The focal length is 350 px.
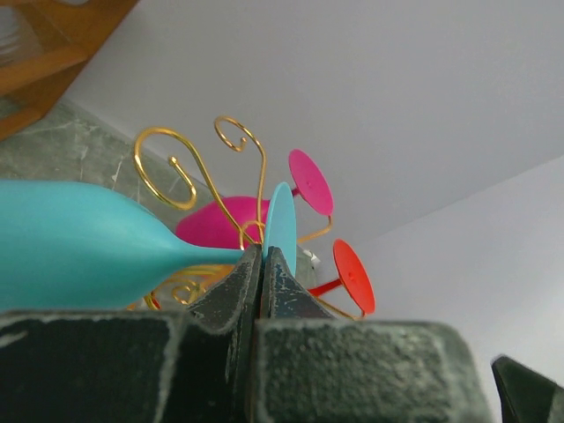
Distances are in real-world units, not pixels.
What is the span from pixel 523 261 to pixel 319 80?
0.575 meters

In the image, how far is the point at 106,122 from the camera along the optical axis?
619 millimetres

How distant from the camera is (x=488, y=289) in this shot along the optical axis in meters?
0.743

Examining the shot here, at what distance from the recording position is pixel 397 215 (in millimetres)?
901

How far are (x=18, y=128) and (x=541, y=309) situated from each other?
0.944 meters

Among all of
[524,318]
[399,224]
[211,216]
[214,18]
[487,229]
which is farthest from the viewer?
[399,224]

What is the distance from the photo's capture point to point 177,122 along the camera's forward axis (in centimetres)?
64.1

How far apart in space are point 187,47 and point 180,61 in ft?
0.091

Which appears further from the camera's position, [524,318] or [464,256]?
[464,256]

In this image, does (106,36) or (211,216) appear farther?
(106,36)

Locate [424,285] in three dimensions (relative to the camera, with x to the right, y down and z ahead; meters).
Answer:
(0.348, 0.175, 0.834)

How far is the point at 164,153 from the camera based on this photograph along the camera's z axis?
0.700 meters

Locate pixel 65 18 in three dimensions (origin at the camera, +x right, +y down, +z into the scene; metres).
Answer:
(-0.257, -0.234, 0.407)

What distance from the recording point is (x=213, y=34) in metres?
0.518

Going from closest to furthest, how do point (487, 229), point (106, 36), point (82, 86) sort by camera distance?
point (106, 36), point (82, 86), point (487, 229)

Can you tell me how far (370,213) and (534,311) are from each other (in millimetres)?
396

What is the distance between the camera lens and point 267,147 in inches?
27.55

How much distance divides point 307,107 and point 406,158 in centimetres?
26.1

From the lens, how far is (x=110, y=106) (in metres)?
0.608

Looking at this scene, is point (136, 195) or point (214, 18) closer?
point (214, 18)

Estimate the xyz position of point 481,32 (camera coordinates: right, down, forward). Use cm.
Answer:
(31.2, -28.3, 53.1)

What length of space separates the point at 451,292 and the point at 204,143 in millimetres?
639

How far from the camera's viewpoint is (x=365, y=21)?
0.512 metres
